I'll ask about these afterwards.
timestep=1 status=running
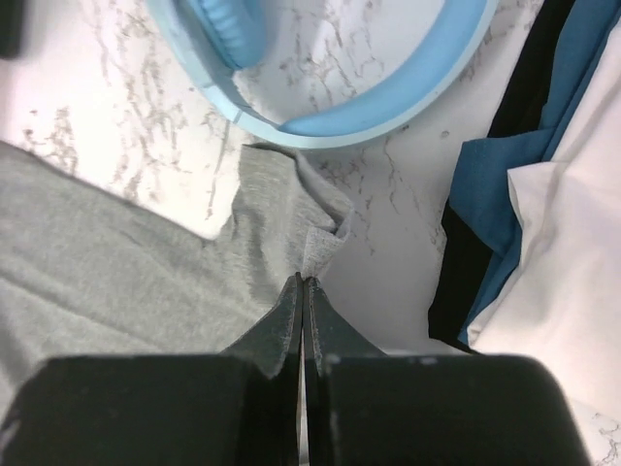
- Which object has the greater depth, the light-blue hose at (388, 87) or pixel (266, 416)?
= light-blue hose at (388, 87)
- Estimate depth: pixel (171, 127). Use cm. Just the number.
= 29.4
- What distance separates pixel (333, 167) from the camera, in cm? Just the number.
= 26.3
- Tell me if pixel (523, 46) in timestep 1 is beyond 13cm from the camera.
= yes
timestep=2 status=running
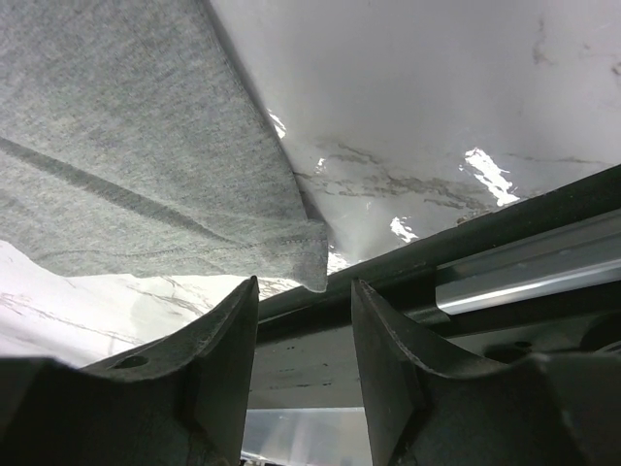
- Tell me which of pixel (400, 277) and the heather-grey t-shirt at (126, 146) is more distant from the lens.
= pixel (400, 277)
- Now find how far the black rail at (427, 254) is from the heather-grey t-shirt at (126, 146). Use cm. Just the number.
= 12.3
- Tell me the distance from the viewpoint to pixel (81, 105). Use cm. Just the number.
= 11.0
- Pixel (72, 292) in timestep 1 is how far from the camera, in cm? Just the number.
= 33.9
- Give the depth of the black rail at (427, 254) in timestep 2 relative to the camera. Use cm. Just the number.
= 16.3
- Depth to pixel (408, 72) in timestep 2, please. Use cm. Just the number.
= 8.4
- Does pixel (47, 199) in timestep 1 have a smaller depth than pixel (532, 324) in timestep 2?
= no
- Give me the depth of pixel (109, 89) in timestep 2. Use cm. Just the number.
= 10.3
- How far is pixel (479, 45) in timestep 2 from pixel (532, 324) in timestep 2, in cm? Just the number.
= 11.5
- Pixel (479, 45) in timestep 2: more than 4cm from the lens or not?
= yes
